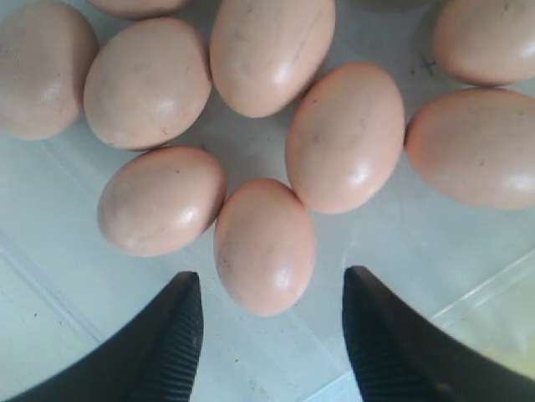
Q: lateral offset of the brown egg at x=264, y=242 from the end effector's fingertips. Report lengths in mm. left by 2 millimeters
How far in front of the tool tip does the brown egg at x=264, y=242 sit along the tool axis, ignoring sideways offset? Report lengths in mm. 41 millimeters
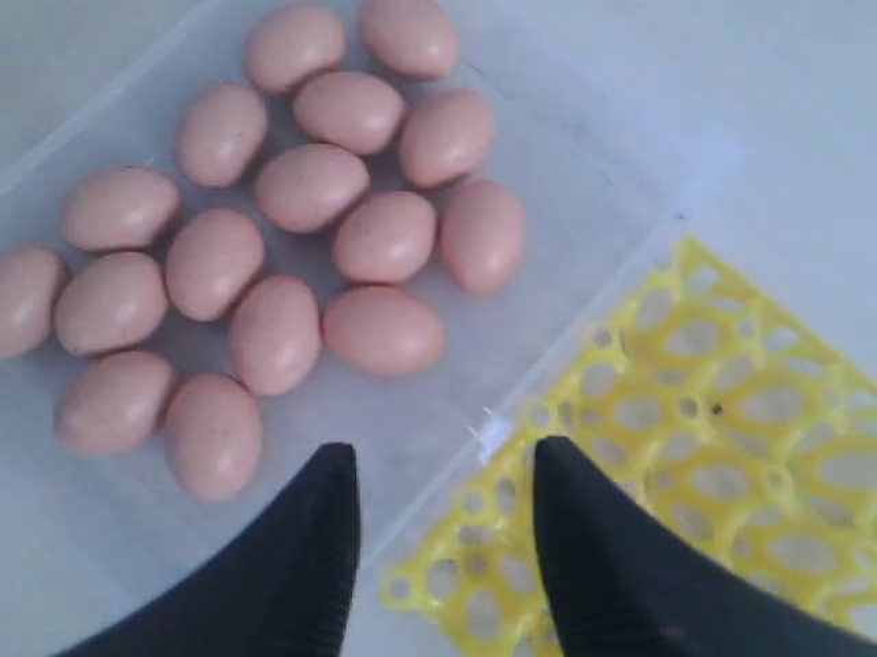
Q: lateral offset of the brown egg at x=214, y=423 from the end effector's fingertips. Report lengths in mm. left by 99 millimeters
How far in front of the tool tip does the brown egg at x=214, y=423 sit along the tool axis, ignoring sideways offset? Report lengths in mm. 165 millimeters
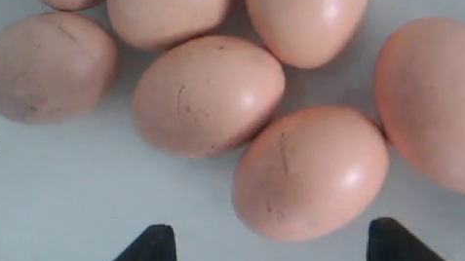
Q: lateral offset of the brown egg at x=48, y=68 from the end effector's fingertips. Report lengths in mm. left by 79 millimeters
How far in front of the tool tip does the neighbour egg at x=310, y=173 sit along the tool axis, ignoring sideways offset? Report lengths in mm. 33 millimeters
